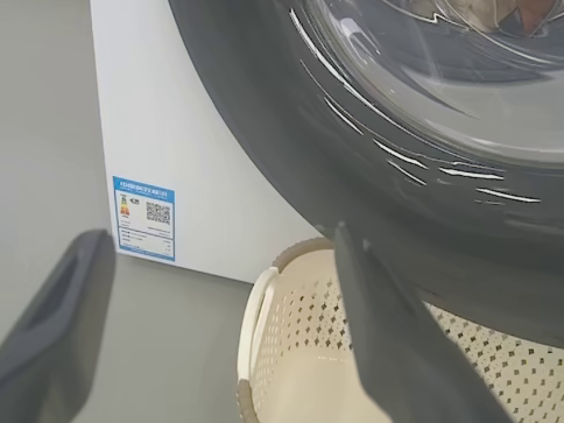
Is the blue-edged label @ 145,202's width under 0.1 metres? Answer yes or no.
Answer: yes
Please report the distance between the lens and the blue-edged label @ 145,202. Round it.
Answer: 58 centimetres
